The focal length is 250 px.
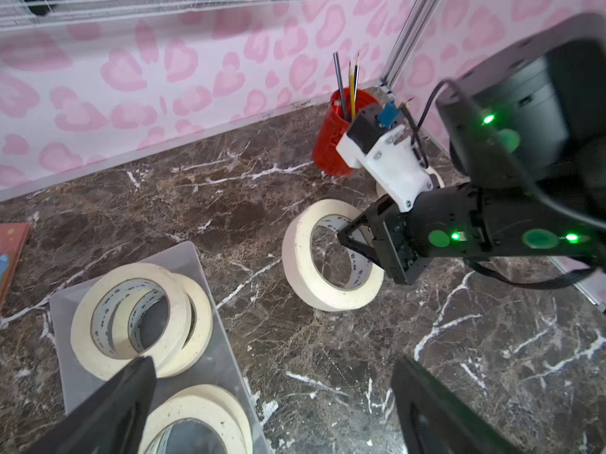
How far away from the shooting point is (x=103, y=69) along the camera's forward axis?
33.9 centimetres

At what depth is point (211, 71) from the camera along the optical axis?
43.8 cm

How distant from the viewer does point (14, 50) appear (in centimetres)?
27.1

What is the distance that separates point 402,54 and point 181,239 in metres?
0.69

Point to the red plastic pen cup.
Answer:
(330,152)

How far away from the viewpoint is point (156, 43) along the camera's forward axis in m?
0.36

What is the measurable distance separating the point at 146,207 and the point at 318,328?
32.8 centimetres

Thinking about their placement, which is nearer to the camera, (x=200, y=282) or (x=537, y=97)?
(x=537, y=97)

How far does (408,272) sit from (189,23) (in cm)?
43.6

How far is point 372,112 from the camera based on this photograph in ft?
0.79

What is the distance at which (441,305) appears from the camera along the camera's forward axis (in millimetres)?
440

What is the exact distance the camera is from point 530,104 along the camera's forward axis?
13.0cm

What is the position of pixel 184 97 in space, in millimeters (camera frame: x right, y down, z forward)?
(-219, -223, 443)

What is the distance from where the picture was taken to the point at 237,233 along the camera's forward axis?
1.354ft

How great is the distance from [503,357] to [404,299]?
0.523 feet

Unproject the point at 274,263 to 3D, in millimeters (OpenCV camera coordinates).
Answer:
(-48, 55, 404)

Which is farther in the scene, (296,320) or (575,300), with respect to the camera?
(575,300)

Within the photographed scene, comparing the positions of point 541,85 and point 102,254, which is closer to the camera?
point 541,85
